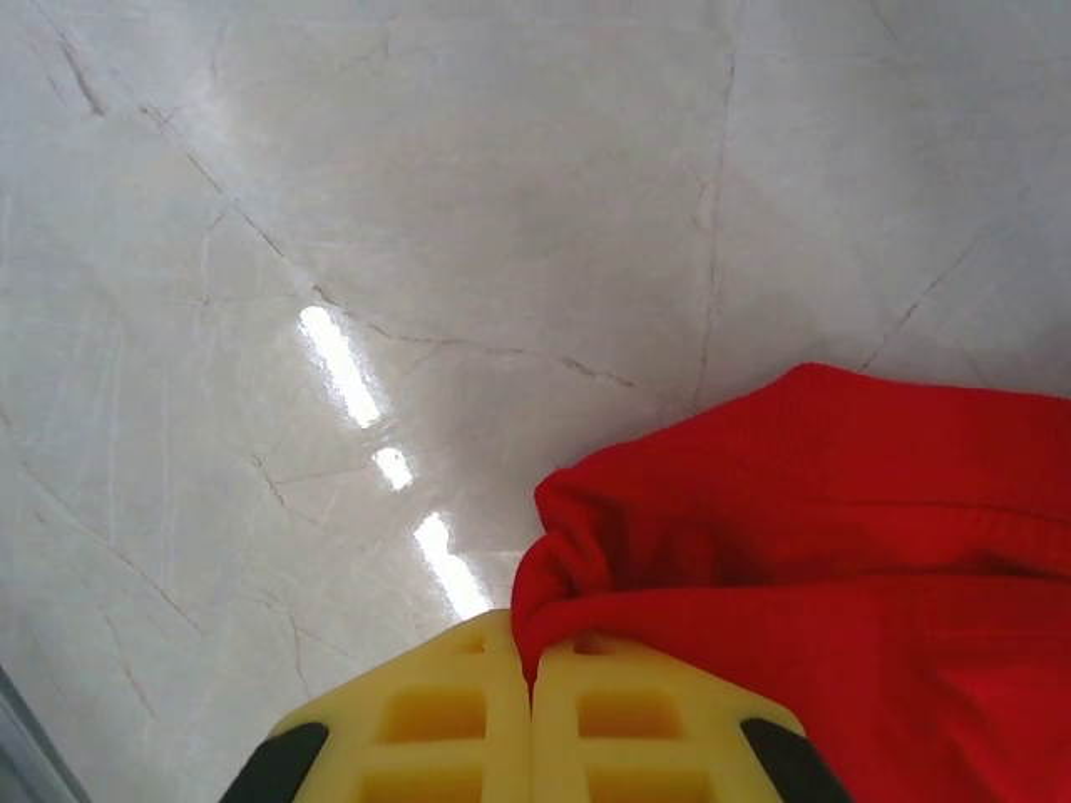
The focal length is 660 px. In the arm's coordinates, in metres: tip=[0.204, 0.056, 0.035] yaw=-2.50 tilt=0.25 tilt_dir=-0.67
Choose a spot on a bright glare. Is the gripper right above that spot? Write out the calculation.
Bright glare: pixel (322, 330)
Going straight down, the gripper lands at: (538, 579)
Error right in the picture: about -0.035 m
Error up in the picture: about 0.043 m
Picture right, in the arm's axes = (cos(yaw), sin(yaw)) = (cos(-2.50), sin(-2.50)) = (-0.801, -0.598)
Picture up, in the arm's axes = (-sin(yaw), cos(yaw)) = (0.598, -0.801)
Move = error right * picture right + error up * picture up = -0.035 * (-0.801, -0.598) + 0.043 * (0.598, -0.801) = (0.054, -0.014) m
New position = tip + move = (0.204, 0.056) + (0.054, -0.014) = (0.258, 0.042) m
Length of the move = sqrt(0.054^2 + (-0.014)^2) = 0.056 m
Lined up (within 0.02 m)? 0.056 >= 0.02, so no
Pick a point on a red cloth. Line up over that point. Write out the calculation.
Red cloth: pixel (842, 542)
Going straight down, the gripper lands at: (538, 579)
Error right in the picture: about 0.045 m
Error up in the picture: about 0.012 m
Picture right, in the arm's axes = (cos(yaw), sin(yaw)) = (cos(-2.50), sin(-2.50)) = (-0.801, -0.598)
Picture up, in the arm's axes = (-sin(yaw), cos(yaw)) = (0.598, -0.801)
Move = error right * picture right + error up * picture up = 0.045 * (-0.801, -0.598) + 0.012 * (0.598, -0.801) = (-0.029, -0.037) m
New position = tip + move = (0.204, 0.056) + (-0.029, -0.037) = (0.175, 0.019) m
Length of the move = sqrt((-0.029)^2 + (-0.037)^2) = 0.047 m
Already lined up (within 0.02 m)? 0.047 >= 0.02, so no
